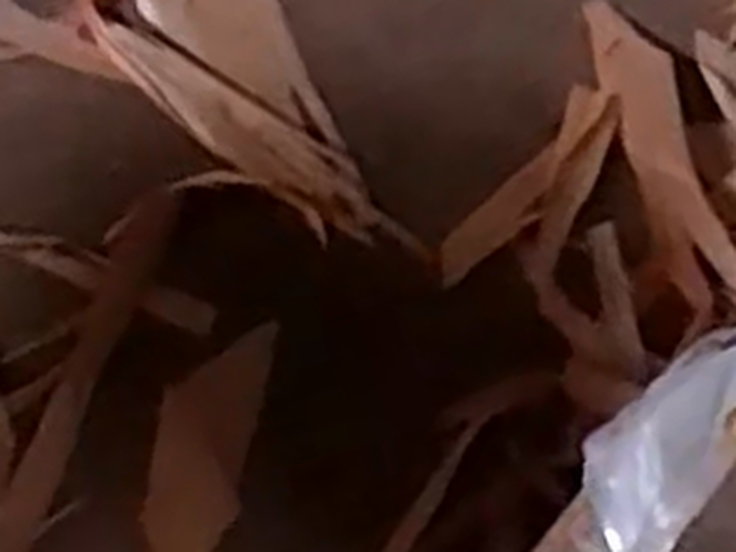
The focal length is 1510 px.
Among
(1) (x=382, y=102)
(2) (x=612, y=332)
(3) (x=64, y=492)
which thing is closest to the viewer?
(3) (x=64, y=492)

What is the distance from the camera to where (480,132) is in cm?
172.7

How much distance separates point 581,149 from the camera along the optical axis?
5.623 feet

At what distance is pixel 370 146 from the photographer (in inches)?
68.13

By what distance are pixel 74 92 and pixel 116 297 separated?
0.296 m

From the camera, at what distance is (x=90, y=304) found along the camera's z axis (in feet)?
5.184

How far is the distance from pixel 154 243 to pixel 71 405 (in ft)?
0.717

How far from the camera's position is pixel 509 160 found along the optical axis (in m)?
1.710

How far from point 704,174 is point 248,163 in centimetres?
48.8

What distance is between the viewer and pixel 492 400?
153.6 cm

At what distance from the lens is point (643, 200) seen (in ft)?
5.524

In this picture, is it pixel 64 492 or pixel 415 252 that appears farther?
pixel 415 252

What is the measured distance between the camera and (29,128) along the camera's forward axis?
1727 millimetres

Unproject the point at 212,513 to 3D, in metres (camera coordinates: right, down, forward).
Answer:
(-0.151, 0.233, 1.468)

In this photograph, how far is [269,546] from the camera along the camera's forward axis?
1454 mm

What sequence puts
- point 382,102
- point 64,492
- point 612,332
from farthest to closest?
1. point 382,102
2. point 612,332
3. point 64,492

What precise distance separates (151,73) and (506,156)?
41.2cm

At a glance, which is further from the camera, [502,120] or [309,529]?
[502,120]

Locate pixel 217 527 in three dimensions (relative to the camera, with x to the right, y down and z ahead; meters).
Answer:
(-0.146, 0.246, 1.462)

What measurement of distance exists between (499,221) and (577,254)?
0.095m

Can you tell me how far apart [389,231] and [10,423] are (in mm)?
445

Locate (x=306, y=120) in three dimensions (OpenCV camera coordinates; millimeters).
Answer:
(-70, -177, 1731)

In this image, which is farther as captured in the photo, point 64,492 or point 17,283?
point 17,283
